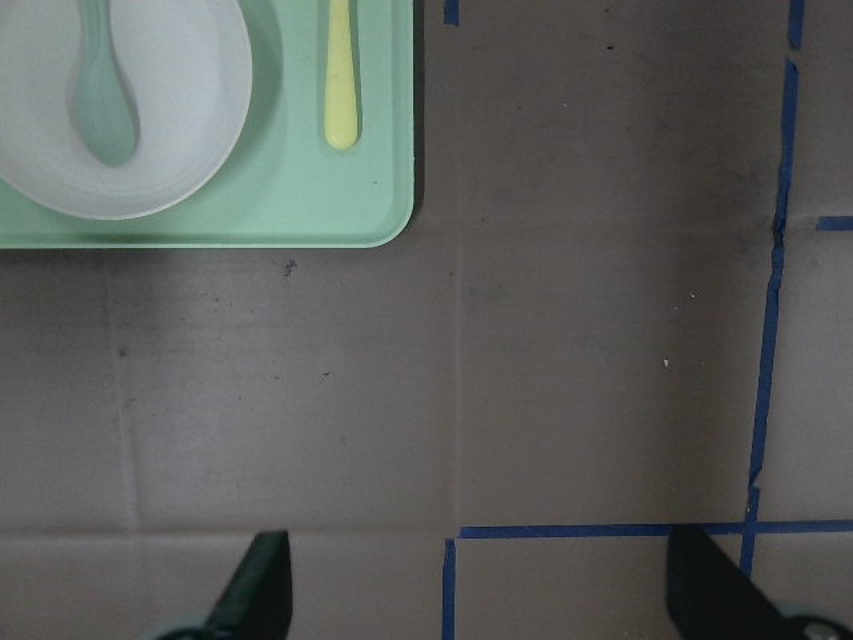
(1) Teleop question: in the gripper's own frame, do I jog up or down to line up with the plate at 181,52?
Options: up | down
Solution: up
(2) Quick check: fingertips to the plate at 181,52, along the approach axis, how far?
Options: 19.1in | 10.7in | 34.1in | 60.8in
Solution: 10.7in
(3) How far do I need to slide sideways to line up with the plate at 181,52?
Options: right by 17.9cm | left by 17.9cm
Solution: left by 17.9cm
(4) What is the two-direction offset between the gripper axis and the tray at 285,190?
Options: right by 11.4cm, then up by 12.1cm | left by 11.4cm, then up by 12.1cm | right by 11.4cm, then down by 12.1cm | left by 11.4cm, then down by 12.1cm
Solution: left by 11.4cm, then up by 12.1cm
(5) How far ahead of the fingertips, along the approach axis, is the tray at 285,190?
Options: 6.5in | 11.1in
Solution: 11.1in
